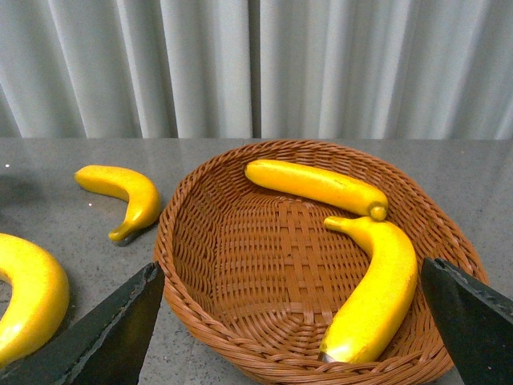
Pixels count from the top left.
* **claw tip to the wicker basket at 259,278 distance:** 0.20 metres
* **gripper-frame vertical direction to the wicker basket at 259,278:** down
